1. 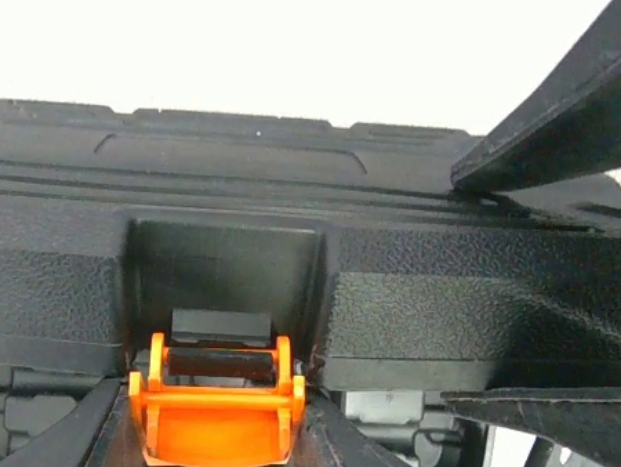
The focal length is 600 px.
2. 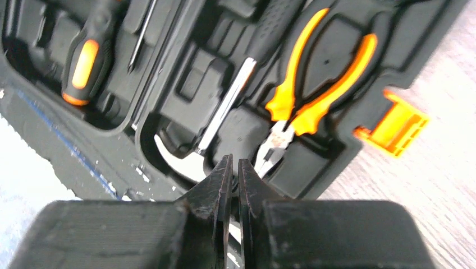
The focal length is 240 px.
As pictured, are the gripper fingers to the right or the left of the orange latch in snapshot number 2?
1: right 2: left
2
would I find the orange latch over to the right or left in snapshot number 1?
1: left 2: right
1
